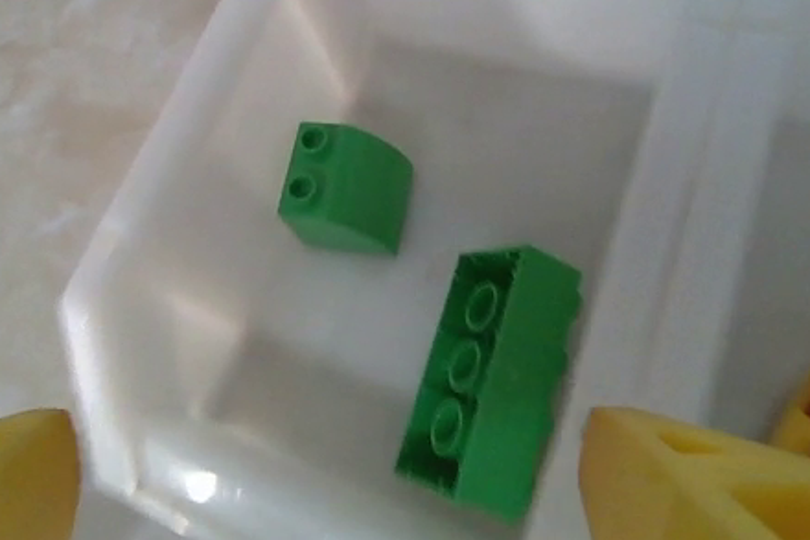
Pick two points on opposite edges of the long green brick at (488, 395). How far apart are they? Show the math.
Real size ≈ 6.4 cm
Edge pixels: (456, 502), (534, 247)
Size in the image = √((534 − 456)² + (502 − 247)²) = 267 px
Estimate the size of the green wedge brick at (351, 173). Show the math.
Real size ≈ 3.9 cm
Edge pixels: (332, 249), (362, 130)
Size in the image = √((362 − 332)² + (249 − 130)²) = 123 px
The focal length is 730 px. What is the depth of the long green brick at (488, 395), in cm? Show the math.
Depth = focal length × real size ÷ size in the image = 730 × 6.4 ÷ 267 = 17.5 cm
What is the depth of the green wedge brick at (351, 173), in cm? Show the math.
Depth = focal length × real size ÷ size in the image = 730 × 3.9 ÷ 123 = 23.1 cm
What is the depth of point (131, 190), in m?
0.176
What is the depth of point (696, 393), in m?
0.123
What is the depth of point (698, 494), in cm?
6.8
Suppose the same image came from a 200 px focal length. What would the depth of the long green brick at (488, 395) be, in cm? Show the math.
Depth = focal length × real size ÷ size in the image = 200 × 6.4 ÷ 267 = 4.8 cm
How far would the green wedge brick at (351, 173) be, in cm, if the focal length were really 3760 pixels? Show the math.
Depth = focal length × real size ÷ size in the image = 3760 × 3.9 ÷ 123 = 119.2 cm
